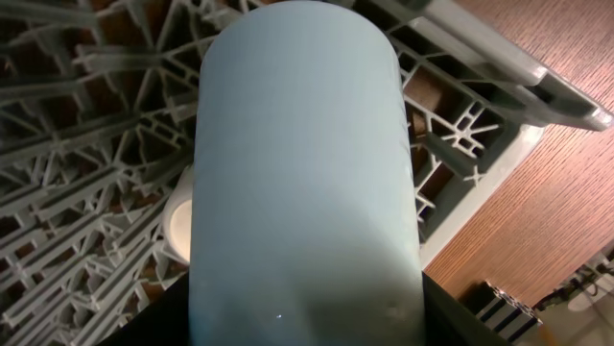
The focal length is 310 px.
Which is nearer to us in this shot, the spot at x=469, y=43 or the spot at x=95, y=293?
Answer: The spot at x=469, y=43 is the nearer one.
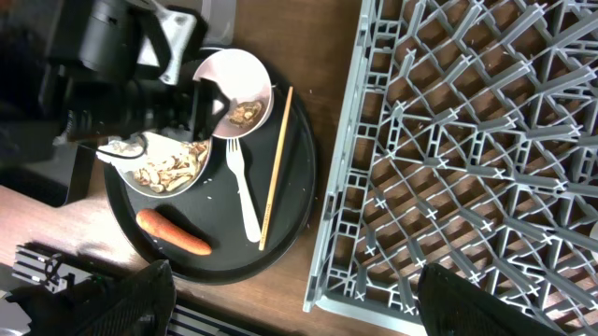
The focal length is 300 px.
Which is nearer to us in this shot, the spot at x=234, y=36 or the spot at x=546, y=175?
Answer: The spot at x=546, y=175 is the nearer one.
